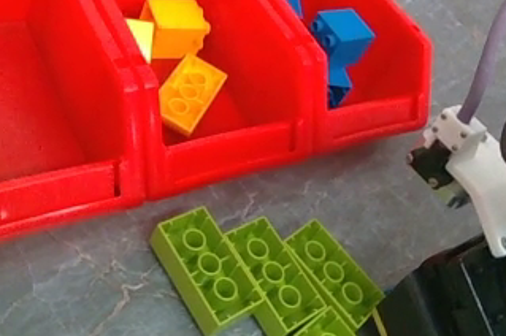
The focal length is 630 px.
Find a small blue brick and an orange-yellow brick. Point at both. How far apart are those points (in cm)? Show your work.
Small blue brick: at (340, 32), depth ≈ 45.5 cm
Orange-yellow brick: at (195, 81), depth ≈ 42.6 cm
Gap in the image plane ≈ 10.8 cm
Depth gap = 45.5 − 42.6 = 2.9 cm
Distance = √(gap in the image plane² + depth gap²) = √(10.8² + 2.9²) = 11.2 cm
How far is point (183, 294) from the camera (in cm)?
33.4
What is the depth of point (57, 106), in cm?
38.9
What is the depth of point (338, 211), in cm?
42.8
